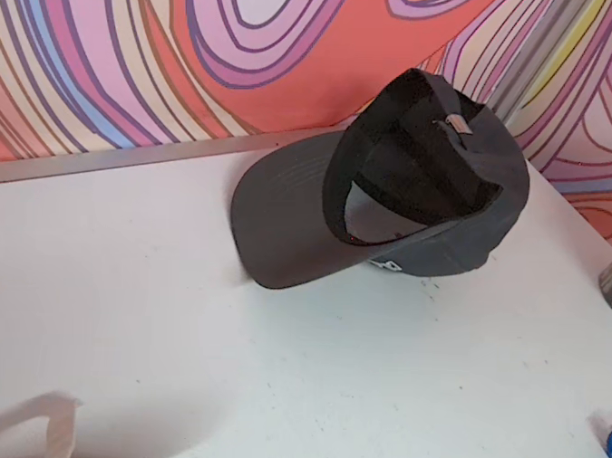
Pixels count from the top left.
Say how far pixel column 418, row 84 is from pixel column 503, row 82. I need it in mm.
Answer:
353 mm
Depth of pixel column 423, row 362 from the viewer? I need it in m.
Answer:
0.479 m
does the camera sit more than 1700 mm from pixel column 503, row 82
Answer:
no
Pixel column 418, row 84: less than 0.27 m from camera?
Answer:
no
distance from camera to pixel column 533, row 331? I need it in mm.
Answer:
555 mm
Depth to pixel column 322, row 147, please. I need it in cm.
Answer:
53.7 cm
